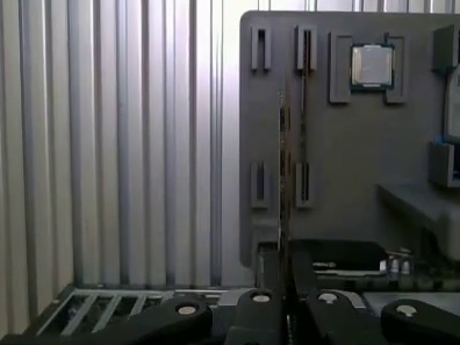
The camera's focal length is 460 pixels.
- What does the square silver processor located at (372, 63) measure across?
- 0.034 m
